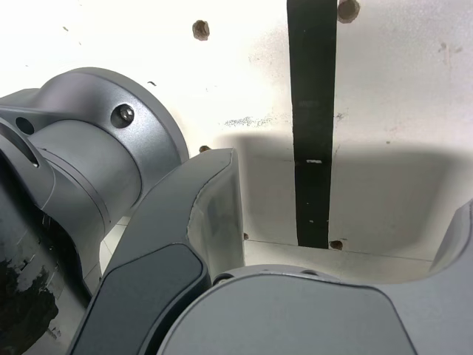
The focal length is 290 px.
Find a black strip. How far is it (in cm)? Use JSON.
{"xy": [311, 18], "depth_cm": 11.9}
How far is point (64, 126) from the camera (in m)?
0.149
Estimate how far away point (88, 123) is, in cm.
15.5
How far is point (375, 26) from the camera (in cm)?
11.5
